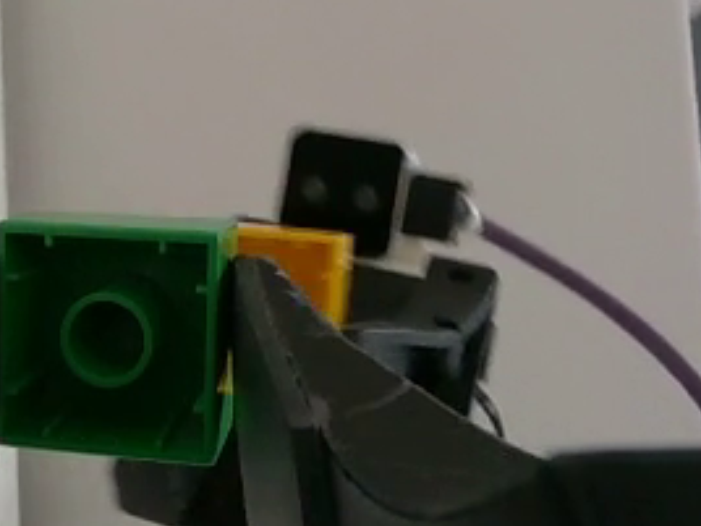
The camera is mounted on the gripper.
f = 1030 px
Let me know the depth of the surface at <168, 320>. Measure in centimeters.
14.3 cm from the camera.
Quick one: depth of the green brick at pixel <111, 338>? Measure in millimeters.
146 mm from the camera.
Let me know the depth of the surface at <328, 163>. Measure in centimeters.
It's roughly 35.3 cm from the lens.
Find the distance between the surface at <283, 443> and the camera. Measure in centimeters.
Somewhere near 8.9 cm.
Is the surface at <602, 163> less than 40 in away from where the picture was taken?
yes
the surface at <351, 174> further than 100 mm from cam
yes
